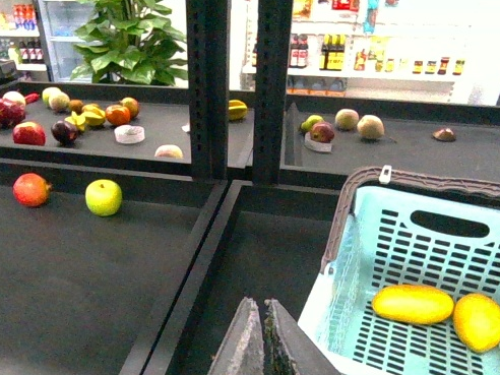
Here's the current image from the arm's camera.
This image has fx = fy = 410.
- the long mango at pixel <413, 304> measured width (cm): 6
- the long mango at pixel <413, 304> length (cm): 12
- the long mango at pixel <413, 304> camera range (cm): 62
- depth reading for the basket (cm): 61
